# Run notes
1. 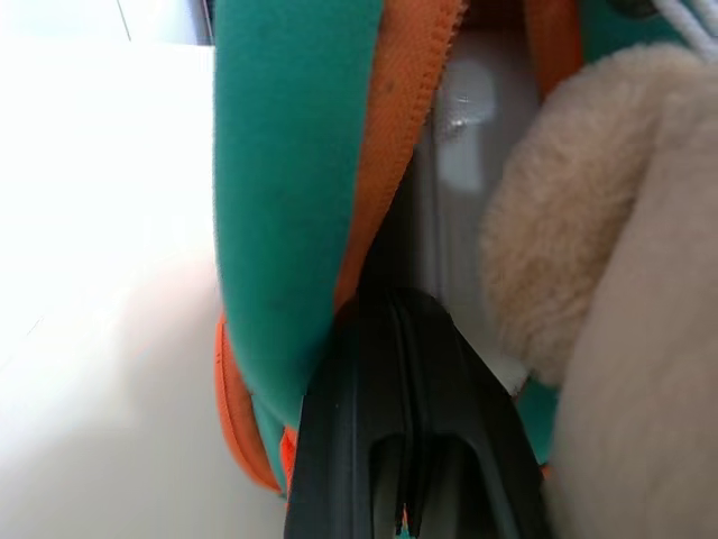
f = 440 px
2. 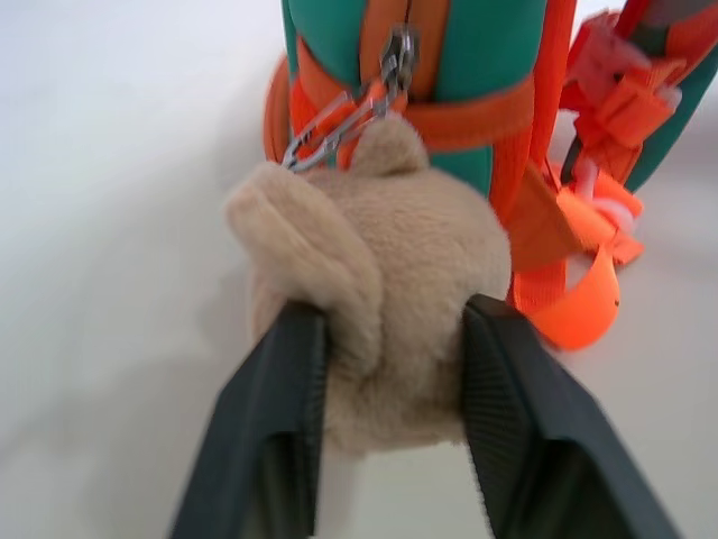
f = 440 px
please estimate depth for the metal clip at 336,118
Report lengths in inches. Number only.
4.4
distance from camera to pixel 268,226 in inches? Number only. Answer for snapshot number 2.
3.0
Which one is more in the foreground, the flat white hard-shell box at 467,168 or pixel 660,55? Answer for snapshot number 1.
pixel 660,55
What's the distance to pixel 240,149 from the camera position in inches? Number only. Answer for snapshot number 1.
2.4
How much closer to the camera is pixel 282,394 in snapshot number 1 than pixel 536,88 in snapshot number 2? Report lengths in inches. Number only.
2.0
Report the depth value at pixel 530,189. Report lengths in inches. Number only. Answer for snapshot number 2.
5.7
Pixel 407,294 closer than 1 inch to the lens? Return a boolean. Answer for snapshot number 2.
false
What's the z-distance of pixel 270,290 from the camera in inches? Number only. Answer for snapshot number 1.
2.7
